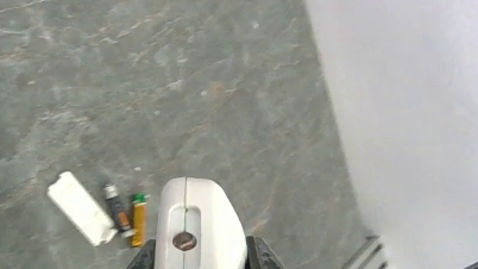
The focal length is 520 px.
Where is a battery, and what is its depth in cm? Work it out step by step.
Location: (113, 202)
Edge pixels: (106, 185), (128, 237)
Size in the image = √((128 - 106)² + (237 - 185)²) = 56 px
Real size ≈ 4.4 cm
Depth = focal length · real size / size in the image = 520 · 4.4 / 56 = 40.9 cm
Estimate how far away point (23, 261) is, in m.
0.333
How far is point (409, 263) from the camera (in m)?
0.765
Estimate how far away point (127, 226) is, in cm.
40.0
